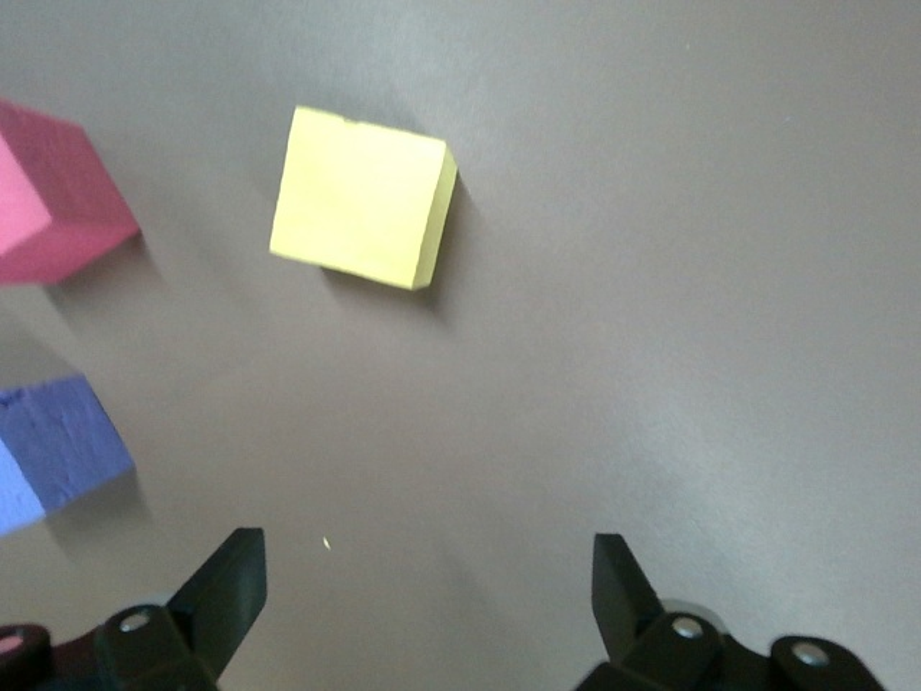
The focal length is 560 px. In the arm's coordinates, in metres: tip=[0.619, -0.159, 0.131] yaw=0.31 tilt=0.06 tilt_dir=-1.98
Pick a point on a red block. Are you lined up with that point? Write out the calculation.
Red block: pixel (65, 215)
Where the gripper would land: (456, 434)
Error right in the picture ~ -0.166 m
Error up in the picture ~ 0.114 m
Picture right, in the arm's axes = (cos(yaw), sin(yaw)) = (cos(0.31), sin(0.31)) = (0.952, 0.305)
Picture up, in the arm's axes = (-sin(yaw), cos(yaw)) = (-0.305, 0.952)
Move = error right * picture right + error up * picture up = -0.166 * (0.952, 0.305) + 0.114 * (-0.305, 0.952) = (-0.193, 0.058) m
New position = tip + move = (0.619, -0.159) + (-0.193, 0.058) = (0.426, -0.101) m
Length of the move = sqrt((-0.193)**2 + 0.058**2) = 0.202 m
Lined up (within 0.02 m)? 0.202 >= 0.02, so no
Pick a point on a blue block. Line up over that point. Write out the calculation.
Blue block: pixel (65, 446)
Where the gripper would land: (456, 434)
Error right in the picture ~ -0.194 m
Error up in the picture ~ 0.004 m
Picture right, in the arm's axes = (cos(yaw), sin(yaw)) = (cos(0.31), sin(0.31)) = (0.952, 0.305)
Picture up, in the arm's axes = (-sin(yaw), cos(yaw)) = (-0.305, 0.952)
Move = error right * picture right + error up * picture up = -0.194 * (0.952, 0.305) + 0.004 * (-0.305, 0.952) = (-0.186, -0.055) m
New position = tip + move = (0.619, -0.159) + (-0.186, -0.055) = (0.433, -0.214) m
Length of the move = sqrt((-0.186)**2 + (-0.055)**2) = 0.194 m
Lined up before moving (within 0.02 m)? 0.194 >= 0.02, so no
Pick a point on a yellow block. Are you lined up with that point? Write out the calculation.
Yellow block: pixel (366, 190)
Where the gripper would land: (456, 434)
Error right in the picture ~ -0.030 m
Error up in the picture ~ 0.119 m
Picture right, in the arm's axes = (cos(yaw), sin(yaw)) = (cos(0.31), sin(0.31)) = (0.952, 0.305)
Picture up, in the arm's axes = (-sin(yaw), cos(yaw)) = (-0.305, 0.952)
Move = error right * picture right + error up * picture up = -0.030 * (0.952, 0.305) + 0.119 * (-0.305, 0.952) = (-0.065, 0.104) m
New position = tip + move = (0.619, -0.159) + (-0.065, 0.104) = (0.554, -0.055) m
Length of the move = sqrt((-0.065)**2 + 0.104**2) = 0.123 m
Lined up (within 0.02 m)? 0.123 >= 0.02, so no
